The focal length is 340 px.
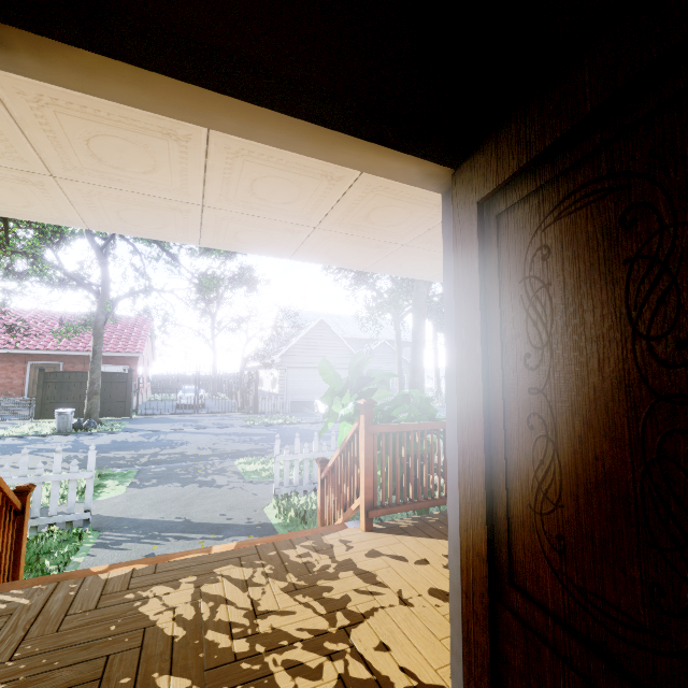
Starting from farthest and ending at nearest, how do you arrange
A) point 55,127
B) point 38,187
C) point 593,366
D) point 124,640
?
point 38,187
point 55,127
point 124,640
point 593,366

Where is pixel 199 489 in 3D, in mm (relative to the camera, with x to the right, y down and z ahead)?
(-2908, 2929, 6918)

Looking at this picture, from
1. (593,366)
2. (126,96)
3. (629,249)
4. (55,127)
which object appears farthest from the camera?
(55,127)

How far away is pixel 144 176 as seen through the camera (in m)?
2.48

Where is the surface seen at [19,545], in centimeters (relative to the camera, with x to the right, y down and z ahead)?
(-283, 176, 301)

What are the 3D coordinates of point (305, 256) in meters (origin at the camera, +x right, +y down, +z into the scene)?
(-0.45, -1.04, 4.07)

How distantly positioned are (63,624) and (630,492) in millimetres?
2761

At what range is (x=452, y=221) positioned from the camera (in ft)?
4.33

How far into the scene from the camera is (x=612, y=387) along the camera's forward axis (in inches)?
26.9

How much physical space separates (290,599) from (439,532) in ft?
5.00

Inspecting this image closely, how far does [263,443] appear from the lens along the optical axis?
12.5 metres

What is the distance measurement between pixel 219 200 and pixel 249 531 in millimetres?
4395

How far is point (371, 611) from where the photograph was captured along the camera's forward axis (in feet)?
6.70

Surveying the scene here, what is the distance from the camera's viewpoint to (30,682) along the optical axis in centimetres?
155

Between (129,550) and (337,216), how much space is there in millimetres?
4754

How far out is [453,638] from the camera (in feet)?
3.97

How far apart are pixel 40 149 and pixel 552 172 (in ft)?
9.54

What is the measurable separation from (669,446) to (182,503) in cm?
707

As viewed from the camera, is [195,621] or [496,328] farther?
[195,621]

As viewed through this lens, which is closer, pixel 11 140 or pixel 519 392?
pixel 519 392

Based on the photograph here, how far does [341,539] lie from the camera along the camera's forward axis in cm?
295

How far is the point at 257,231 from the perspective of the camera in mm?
3393
